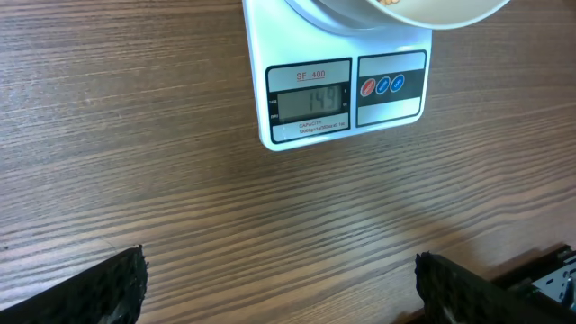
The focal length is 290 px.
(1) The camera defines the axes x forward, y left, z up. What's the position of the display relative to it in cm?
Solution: (21.6, -1.9, 4.5)
